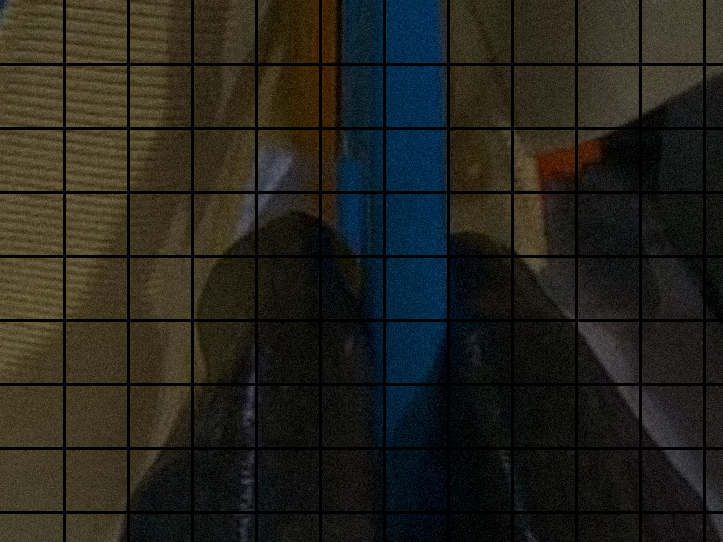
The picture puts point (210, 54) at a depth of 10.5 cm.
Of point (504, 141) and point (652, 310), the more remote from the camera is point (652, 310).
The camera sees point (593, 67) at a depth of 14.1 cm.
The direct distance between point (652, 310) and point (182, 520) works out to 117.0 cm.
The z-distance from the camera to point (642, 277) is 122.0 cm.
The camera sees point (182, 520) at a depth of 6.1 cm.
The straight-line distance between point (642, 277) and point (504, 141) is 111.6 cm.
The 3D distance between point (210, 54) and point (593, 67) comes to 5.9 cm.
